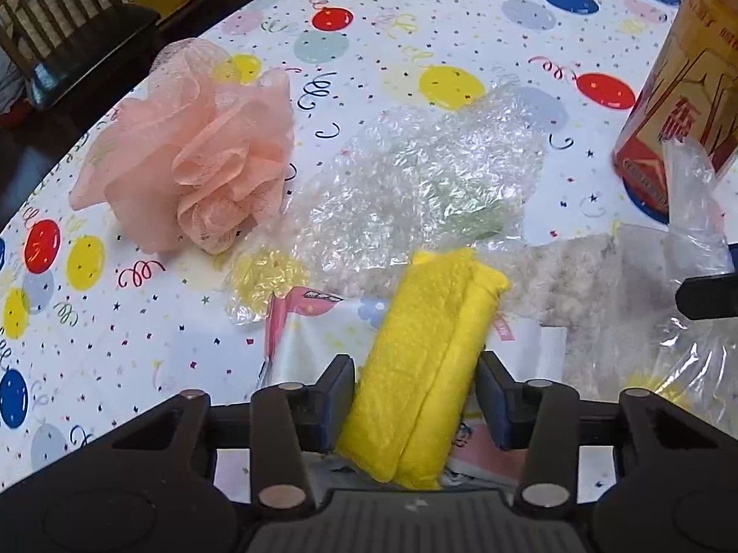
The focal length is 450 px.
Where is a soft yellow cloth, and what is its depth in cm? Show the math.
Position in the image: (417, 372)
Edge pixels: (373, 347), (470, 381)
Apparent size = sqrt((470 - 373)^2 + (381 - 347)^2) = 103 px
Physical size ≈ 3.6 cm
Depth = focal length * physical size / apparent size = 450 * 3.6 / 103 = 15.7 cm
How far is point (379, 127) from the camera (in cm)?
28.9
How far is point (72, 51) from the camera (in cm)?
98.1
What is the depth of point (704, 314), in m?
0.152
